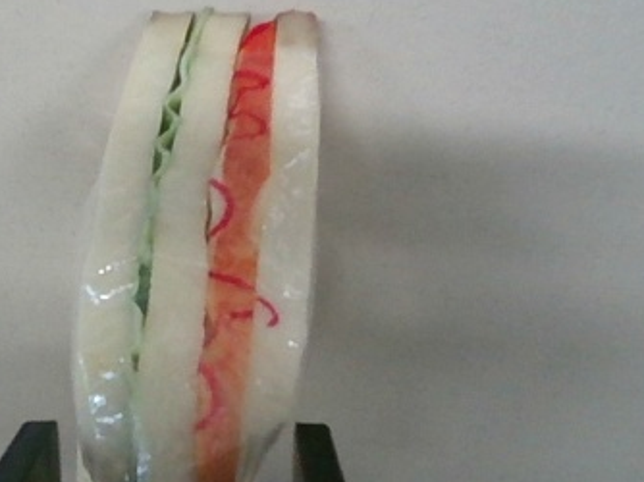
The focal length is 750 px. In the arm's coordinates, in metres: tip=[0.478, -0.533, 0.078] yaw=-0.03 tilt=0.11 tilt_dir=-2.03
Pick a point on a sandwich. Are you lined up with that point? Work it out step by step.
Sandwich: pixel (201, 265)
Going straight down, the gripper lands at: (179, 455)
Gap right in the picture ≈ 0.005 m
Gap up in the picture ≈ 0.042 m
Picture right, in the arm's axes = (cos(yaw), sin(yaw)) = (cos(-0.03), sin(-0.03)) = (1.000, -0.030)
Picture up, in the arm's axes = (-sin(yaw), cos(yaw)) = (0.030, 1.000)
Move = gap right * picture right + gap up * picture up = 0.005 * (1.000, -0.030) + 0.042 * (0.030, 1.000) = (0.006, 0.042) m
New position = tip + move = (0.478, -0.533) + (0.006, 0.042) = (0.484, -0.491) m
Distance to move = sqrt(0.006^2 + 0.042^2) = 0.042 m
Lined up (within 0.02 m)? 0.042 >= 0.02, so no
